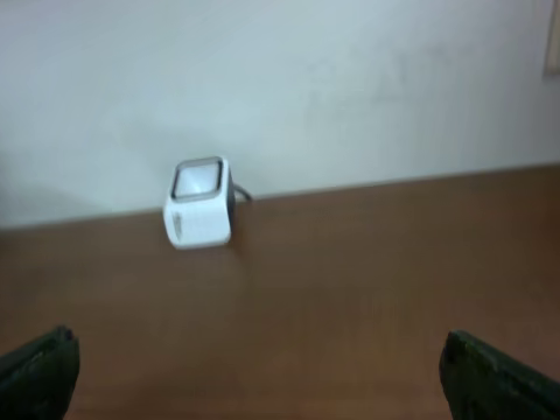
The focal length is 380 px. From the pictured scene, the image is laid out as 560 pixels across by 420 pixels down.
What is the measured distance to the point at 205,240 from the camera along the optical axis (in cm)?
52.1

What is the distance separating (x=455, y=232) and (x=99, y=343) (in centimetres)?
41.8

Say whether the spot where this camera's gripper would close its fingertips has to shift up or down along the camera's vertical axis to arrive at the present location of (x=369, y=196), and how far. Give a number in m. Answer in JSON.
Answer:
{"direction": "up", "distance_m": 0.055}

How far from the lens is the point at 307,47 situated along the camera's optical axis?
0.55 m

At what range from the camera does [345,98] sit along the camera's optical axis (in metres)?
0.57

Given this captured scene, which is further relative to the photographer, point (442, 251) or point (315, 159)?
point (315, 159)

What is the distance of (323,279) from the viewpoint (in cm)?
41.8

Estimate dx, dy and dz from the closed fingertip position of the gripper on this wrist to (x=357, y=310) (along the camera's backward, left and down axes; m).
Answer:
(-0.273, -0.080, 0.062)

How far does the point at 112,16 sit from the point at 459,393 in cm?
62.2

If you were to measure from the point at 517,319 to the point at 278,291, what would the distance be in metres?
0.22

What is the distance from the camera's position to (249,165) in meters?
0.63

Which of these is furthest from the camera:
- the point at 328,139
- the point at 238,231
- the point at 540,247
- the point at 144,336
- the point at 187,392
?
the point at 328,139

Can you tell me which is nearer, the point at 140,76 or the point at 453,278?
the point at 453,278

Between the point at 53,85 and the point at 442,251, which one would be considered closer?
the point at 442,251

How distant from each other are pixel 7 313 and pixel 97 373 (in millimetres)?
200

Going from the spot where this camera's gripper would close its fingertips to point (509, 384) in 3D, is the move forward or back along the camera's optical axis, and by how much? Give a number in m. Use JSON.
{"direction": "back", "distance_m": 0.022}

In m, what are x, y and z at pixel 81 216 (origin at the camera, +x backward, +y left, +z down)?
(-0.686, 0.373, 0.012)

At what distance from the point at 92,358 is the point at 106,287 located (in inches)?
4.84

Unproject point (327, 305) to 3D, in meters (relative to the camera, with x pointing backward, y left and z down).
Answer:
(-0.380, -0.046, 0.094)

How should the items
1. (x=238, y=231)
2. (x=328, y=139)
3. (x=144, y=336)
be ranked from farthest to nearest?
(x=328, y=139) → (x=238, y=231) → (x=144, y=336)

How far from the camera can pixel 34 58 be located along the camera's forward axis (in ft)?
1.86

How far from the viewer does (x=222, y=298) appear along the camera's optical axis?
41.5 cm

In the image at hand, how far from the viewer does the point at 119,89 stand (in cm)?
58.2

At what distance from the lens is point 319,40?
541 mm

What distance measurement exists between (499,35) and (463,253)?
31.9 cm

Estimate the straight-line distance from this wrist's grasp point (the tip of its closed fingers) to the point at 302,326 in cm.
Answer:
27.7

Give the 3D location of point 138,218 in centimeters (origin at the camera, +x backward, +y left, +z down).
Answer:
(-64.4, 24.6, 1.5)
